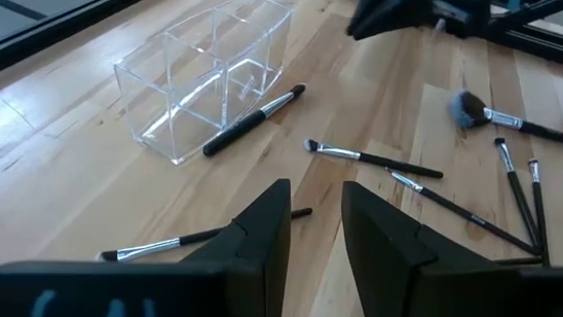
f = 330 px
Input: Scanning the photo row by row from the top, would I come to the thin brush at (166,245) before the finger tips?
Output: No.
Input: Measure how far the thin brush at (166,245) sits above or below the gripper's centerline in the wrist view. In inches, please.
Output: 3.7 in down.
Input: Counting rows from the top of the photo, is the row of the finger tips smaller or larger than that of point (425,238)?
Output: Smaller.
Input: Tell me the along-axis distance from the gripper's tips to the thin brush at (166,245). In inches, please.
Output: 3.8 in.
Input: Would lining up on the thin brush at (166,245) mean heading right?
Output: No.
